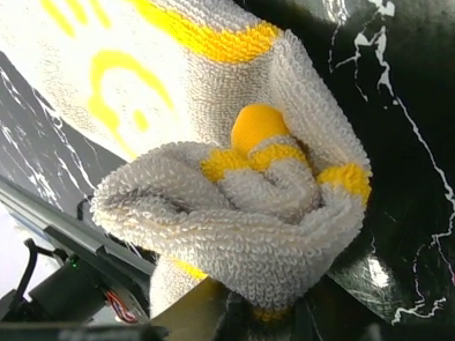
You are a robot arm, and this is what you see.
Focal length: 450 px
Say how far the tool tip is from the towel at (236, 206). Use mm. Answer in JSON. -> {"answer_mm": 41}
